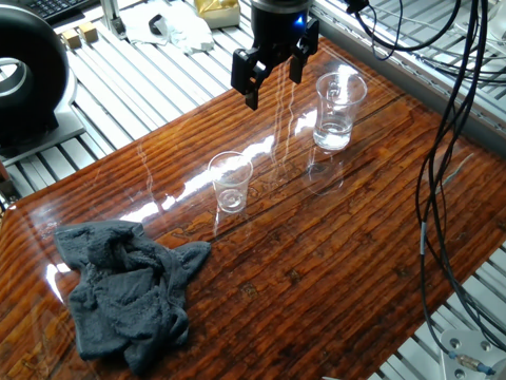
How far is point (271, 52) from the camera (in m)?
0.659
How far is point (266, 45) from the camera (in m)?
0.644
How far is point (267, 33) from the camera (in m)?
0.624
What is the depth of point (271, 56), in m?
0.660
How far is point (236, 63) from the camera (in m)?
0.651
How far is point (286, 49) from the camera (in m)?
0.677
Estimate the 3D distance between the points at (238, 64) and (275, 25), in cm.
7.4
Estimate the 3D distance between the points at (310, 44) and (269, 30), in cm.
11.6
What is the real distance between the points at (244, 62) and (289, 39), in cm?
6.5
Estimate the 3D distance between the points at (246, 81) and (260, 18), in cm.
8.5
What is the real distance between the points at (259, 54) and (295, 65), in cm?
10.6
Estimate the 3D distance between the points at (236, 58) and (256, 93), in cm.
6.7
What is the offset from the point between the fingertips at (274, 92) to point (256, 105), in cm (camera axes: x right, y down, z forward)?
-2.7, 2.4, -3.0
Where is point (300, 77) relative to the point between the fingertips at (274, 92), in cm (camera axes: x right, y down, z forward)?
4.1, -2.4, 0.5
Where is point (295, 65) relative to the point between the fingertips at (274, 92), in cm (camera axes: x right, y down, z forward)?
3.2, -3.9, -0.3
